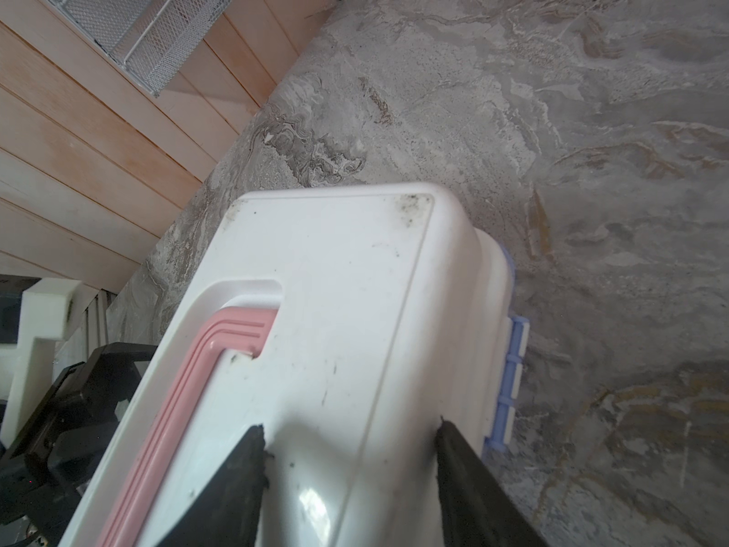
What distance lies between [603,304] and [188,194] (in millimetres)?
665

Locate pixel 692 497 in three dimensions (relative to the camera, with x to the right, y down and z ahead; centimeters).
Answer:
(13.6, 8.7, 13.9)

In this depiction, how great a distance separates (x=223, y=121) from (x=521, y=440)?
65.7 cm

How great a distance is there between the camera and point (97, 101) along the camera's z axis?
453 mm

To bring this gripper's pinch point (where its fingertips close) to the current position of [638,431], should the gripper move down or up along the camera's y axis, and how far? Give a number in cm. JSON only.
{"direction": "down", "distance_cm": 2.0}

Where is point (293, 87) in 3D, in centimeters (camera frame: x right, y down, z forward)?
(-12.1, -29.3, 50.2)

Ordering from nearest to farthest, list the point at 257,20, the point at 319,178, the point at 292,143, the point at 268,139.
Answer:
the point at 319,178, the point at 292,143, the point at 268,139, the point at 257,20

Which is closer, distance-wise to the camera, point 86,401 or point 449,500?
point 449,500

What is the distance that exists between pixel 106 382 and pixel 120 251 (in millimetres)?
447

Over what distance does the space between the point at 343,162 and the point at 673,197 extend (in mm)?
272

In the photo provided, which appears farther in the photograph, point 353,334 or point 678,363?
point 678,363

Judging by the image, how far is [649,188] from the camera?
0.633 ft

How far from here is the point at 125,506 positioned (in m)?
0.12

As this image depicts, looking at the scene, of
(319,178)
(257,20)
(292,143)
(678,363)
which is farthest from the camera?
(257,20)

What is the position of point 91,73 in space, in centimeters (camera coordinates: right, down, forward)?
(-42.0, -28.9, 43.5)

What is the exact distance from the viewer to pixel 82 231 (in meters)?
0.51

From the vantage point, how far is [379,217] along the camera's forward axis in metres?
0.11

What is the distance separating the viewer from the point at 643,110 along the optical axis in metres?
0.21

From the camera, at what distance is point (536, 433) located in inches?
6.68

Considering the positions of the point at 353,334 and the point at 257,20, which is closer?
the point at 353,334

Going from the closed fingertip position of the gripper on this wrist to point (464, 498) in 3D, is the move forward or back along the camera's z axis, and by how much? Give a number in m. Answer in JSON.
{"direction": "back", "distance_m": 0.022}

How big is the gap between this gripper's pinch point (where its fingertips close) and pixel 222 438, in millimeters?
44

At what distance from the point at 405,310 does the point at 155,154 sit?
2.069 feet

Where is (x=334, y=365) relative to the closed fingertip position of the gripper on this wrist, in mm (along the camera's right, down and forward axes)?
(-2, -23, -1)

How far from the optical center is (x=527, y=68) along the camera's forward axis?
275 millimetres

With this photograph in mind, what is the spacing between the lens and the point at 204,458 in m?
0.11

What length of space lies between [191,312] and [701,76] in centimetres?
33.0
